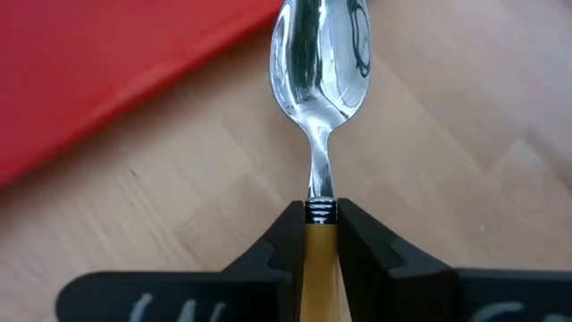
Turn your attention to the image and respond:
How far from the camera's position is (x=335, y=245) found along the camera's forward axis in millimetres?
93

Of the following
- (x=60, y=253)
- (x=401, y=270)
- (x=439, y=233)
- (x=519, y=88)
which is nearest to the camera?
(x=401, y=270)

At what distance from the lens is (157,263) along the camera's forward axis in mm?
117

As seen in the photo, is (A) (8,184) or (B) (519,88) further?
(B) (519,88)

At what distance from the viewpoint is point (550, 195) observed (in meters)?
0.15

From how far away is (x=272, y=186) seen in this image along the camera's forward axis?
0.13 meters

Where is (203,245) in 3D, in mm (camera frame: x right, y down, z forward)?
(-36, 35, 121)

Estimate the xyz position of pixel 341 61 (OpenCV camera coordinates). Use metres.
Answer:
(0.020, -0.037, 0.107)

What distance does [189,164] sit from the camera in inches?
5.05

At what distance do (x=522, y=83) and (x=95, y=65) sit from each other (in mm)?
223

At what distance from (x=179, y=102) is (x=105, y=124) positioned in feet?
0.11

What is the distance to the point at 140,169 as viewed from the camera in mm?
125

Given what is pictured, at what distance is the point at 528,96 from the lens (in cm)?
15.9

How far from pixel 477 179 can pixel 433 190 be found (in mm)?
26

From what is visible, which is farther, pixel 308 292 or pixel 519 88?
pixel 519 88

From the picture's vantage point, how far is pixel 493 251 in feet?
0.44

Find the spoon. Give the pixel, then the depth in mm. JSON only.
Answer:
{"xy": [319, 98], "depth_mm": 105}

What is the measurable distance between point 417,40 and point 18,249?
21.0 cm
